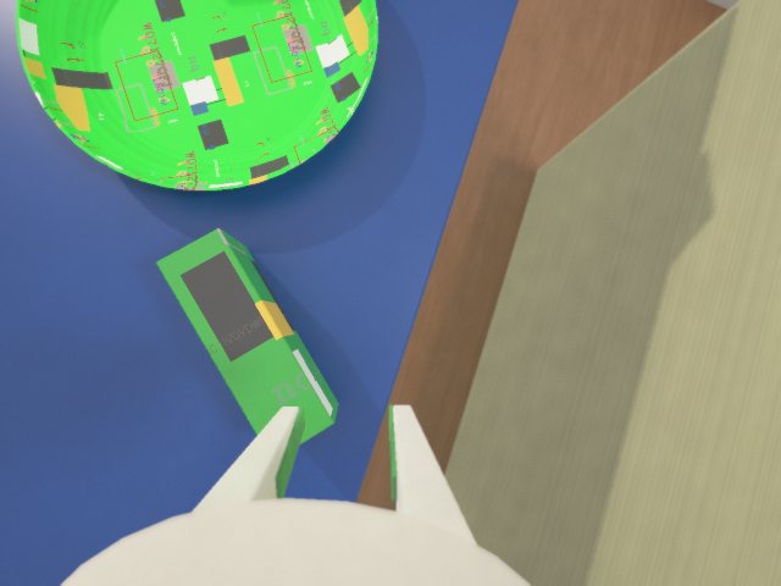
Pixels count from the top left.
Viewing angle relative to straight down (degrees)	6
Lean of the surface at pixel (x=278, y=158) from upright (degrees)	54
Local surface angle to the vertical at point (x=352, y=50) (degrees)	54
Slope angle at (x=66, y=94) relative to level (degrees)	41
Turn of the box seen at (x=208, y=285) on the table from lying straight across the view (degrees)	59
